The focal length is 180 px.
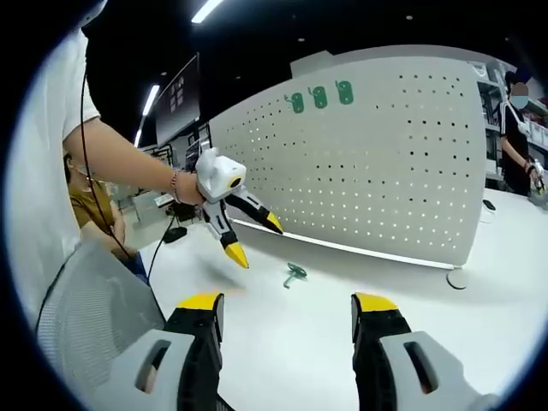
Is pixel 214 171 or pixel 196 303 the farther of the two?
pixel 214 171

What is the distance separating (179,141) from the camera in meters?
3.897

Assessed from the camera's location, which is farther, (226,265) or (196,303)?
(226,265)

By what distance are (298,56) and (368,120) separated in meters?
3.172

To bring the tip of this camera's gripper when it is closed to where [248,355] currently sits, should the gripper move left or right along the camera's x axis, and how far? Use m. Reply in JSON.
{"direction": "left", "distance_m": 0.057}

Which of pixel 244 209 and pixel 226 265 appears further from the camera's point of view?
pixel 226 265

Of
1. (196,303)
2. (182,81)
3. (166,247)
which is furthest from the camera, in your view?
(182,81)

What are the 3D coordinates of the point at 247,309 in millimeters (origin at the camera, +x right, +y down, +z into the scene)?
(-59, 159, 256)

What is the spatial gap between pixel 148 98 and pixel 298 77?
12.127 feet

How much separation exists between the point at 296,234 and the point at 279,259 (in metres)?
0.097

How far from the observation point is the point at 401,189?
25.9 centimetres

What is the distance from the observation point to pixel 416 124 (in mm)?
202

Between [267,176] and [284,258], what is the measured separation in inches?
8.01

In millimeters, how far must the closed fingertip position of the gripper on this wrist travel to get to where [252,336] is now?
153

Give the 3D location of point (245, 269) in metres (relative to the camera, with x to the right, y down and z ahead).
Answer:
(-0.082, 0.124, 0.362)

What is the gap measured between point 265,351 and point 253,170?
0.415 m

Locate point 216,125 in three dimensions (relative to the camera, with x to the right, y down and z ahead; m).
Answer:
(-0.224, -0.279, 0.518)

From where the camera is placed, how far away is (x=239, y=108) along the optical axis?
16.75 inches

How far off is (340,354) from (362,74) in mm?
414

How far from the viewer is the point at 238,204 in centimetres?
35.1

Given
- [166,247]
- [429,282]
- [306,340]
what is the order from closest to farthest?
[306,340] < [429,282] < [166,247]

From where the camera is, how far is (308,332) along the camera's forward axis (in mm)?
202

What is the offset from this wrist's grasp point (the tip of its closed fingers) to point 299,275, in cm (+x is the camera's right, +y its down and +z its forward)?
(1.6, 6.5, 19.3)

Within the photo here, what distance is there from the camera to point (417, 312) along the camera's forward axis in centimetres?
17.7

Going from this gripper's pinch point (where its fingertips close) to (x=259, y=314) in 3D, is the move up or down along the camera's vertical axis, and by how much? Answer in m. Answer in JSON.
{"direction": "down", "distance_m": 0.104}

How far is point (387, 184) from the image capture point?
0.894 feet

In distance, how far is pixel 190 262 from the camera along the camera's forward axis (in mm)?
406
